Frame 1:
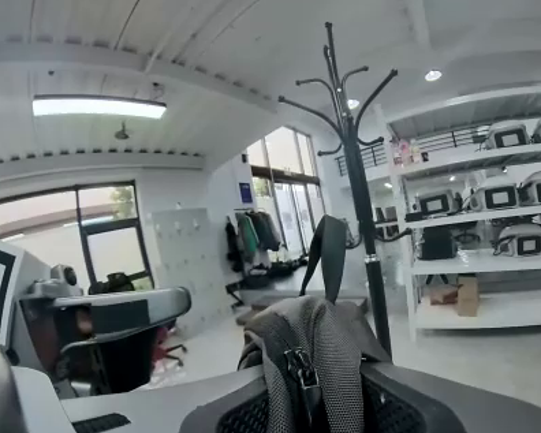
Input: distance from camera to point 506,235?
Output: approximately 0.89 m
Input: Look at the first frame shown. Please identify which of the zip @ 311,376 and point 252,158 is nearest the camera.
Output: the zip @ 311,376
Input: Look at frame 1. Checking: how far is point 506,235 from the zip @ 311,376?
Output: approximately 1.85 m
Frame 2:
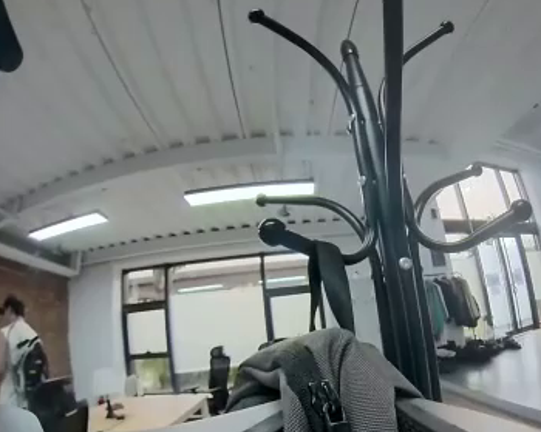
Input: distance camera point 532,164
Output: approximately 3.51 m
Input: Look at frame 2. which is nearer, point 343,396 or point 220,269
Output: point 343,396
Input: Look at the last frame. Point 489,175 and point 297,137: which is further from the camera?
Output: point 489,175
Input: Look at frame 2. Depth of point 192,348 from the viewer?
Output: approximately 3.39 m
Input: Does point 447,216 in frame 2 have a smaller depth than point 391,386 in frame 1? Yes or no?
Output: no
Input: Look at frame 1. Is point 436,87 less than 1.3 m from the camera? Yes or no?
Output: no
